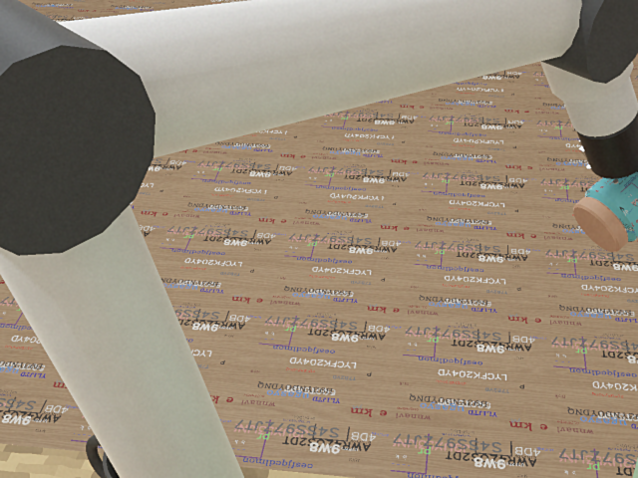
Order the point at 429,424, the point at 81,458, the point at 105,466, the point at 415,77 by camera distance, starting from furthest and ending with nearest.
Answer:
the point at 429,424 → the point at 81,458 → the point at 105,466 → the point at 415,77

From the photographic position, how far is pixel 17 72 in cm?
35.5

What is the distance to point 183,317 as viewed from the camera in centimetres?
234.9

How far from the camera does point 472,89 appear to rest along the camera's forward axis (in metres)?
3.241

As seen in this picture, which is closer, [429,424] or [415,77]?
[415,77]

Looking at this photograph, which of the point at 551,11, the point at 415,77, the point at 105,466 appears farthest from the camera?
the point at 105,466

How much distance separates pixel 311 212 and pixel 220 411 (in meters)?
0.774

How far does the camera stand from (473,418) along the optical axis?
2.053m

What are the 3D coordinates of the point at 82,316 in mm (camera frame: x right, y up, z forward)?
(-113, -37, 457)

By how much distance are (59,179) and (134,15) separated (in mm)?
106

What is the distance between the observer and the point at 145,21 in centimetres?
44.5

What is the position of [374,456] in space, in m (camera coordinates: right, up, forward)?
(0.115, -0.452, 1.979)

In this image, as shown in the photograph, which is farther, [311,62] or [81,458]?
[81,458]

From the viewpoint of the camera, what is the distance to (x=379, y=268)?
2478 millimetres

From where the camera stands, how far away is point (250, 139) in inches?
118.89

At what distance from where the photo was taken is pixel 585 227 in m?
0.919

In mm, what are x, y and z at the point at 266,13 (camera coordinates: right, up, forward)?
(-27, 117, 495)

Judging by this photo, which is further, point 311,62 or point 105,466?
point 105,466

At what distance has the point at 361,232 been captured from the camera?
8.549 ft

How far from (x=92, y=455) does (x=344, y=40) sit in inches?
18.56

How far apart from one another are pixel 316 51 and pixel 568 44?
0.943ft

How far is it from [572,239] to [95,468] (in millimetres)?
1937

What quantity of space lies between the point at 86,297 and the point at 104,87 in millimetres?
112
